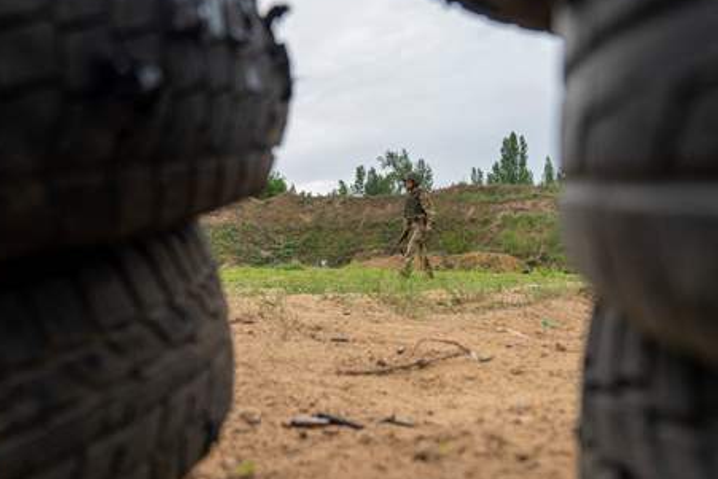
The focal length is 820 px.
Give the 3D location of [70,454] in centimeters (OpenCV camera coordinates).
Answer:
(-34, 26, 97)

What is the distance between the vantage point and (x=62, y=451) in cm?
96

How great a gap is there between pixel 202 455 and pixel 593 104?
845 millimetres

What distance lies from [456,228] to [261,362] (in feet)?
67.6

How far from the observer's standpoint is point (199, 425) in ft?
4.08

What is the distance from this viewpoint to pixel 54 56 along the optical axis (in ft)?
2.90

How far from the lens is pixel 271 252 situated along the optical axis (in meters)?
23.2

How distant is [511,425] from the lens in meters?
2.52

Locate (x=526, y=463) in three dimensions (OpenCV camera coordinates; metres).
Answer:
(0.43, 0.58, 2.14)

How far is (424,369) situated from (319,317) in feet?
5.92

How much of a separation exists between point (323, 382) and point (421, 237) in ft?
33.2

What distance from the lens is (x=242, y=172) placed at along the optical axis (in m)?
1.26

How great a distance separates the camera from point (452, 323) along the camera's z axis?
5.24m

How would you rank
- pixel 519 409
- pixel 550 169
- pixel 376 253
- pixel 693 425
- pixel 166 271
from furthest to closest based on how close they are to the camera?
pixel 550 169 > pixel 376 253 > pixel 519 409 > pixel 166 271 > pixel 693 425

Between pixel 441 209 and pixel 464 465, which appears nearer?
pixel 464 465

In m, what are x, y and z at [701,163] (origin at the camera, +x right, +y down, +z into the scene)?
(0.24, -0.05, 0.59)

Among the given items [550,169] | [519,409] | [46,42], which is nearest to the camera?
[46,42]

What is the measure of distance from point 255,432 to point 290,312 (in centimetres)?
302

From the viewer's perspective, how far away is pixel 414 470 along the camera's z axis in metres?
2.10

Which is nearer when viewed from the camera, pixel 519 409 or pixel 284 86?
pixel 284 86

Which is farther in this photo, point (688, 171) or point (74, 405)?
point (74, 405)

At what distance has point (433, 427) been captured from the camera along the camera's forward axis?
254cm

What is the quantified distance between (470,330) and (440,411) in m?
2.14
